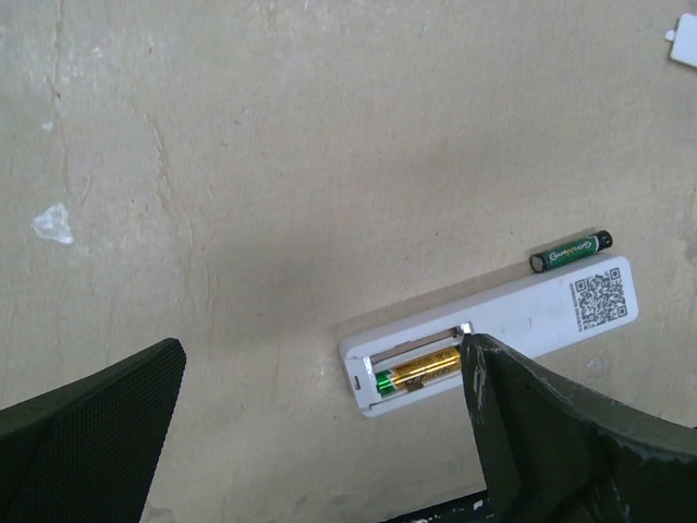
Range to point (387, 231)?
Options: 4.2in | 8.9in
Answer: 8.9in
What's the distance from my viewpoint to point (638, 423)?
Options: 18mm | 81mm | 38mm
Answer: 81mm
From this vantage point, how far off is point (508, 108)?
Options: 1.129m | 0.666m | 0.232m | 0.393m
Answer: 0.232m
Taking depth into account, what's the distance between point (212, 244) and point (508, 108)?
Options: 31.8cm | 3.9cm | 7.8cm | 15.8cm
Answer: 15.8cm
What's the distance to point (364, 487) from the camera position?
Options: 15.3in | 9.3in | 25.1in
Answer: 9.3in
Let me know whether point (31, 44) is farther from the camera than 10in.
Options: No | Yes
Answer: No
